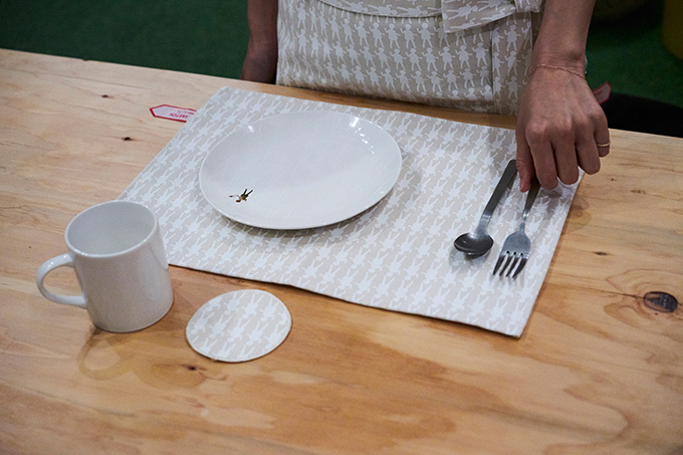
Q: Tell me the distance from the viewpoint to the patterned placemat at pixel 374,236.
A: about 0.935 metres
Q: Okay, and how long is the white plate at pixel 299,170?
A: about 0.221 metres
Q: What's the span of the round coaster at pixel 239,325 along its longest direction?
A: about 0.098 metres
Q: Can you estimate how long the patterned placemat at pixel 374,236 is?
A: about 0.436 metres
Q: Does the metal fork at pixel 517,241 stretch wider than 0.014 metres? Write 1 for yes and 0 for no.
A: 1
